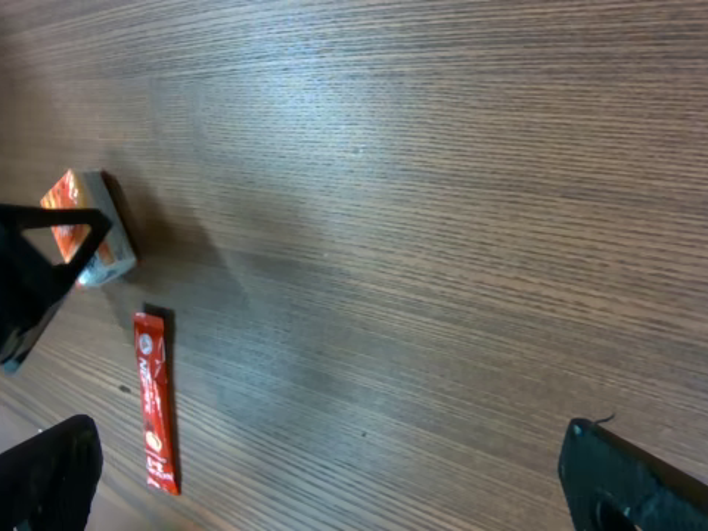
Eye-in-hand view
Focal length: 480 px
From the viewpoint, the spot at pixel (280, 354) is farther than the spot at pixel (493, 419) by approximately 5.4cm.
The spot at pixel (80, 378) appears at a camera distance of 40.8cm.
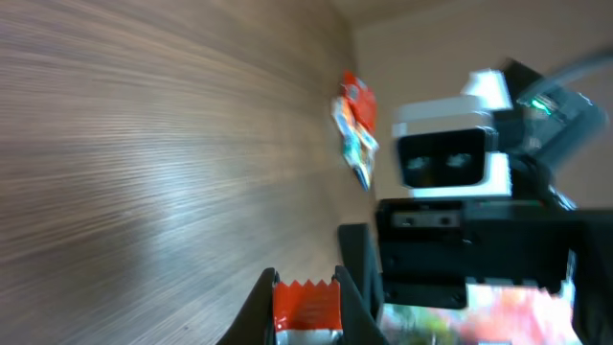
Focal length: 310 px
From the viewpoint, the spot at pixel (131, 125) is farther than the spot at pixel (429, 195) by approximately 4.5cm.
The spot at pixel (421, 283) appears at a camera distance of 19.1cm.
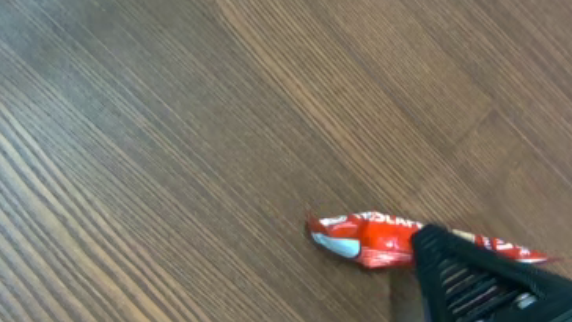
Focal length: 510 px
The spot at pixel (87, 10) appears at a camera distance of 27.0cm.
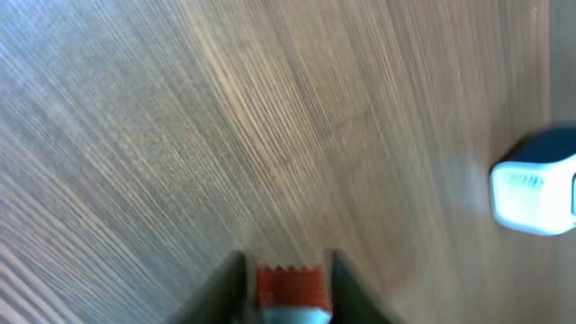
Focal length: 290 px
The spot at pixel (94, 83) appears at a camera distance of 13.4cm.
